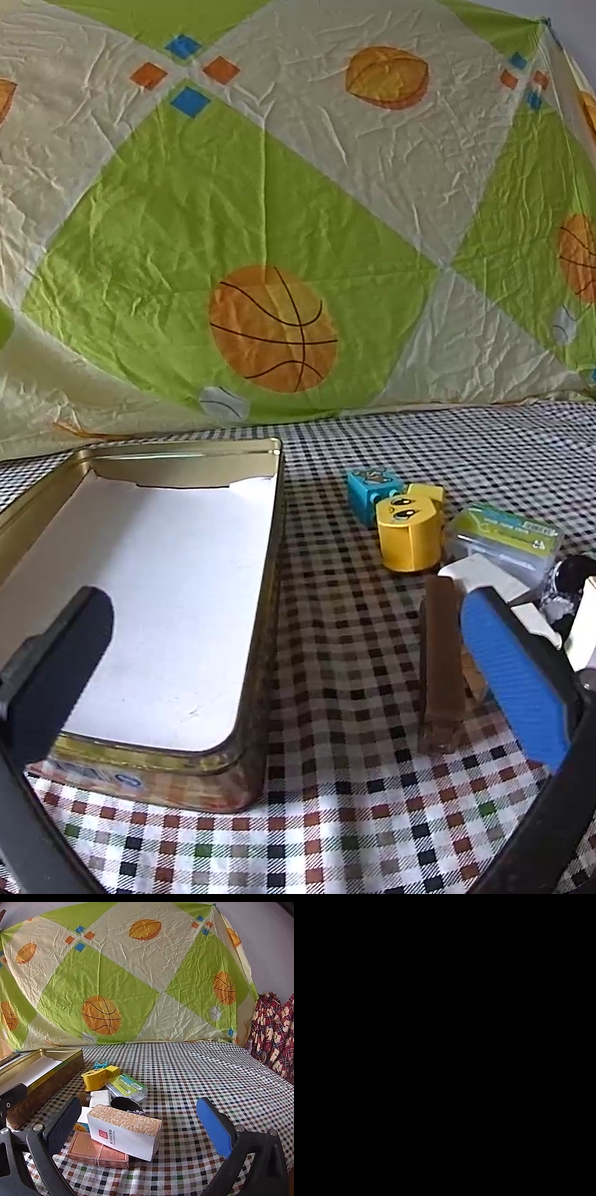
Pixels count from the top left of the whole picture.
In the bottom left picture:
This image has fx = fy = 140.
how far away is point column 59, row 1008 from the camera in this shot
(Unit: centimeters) The camera is 47 cm from point column 59, row 1008.
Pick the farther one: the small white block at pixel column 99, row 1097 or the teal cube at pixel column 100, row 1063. The teal cube is the farther one.
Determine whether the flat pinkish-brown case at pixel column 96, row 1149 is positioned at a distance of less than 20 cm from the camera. Yes.
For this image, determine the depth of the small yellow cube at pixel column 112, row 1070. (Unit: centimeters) It's 29 cm away.
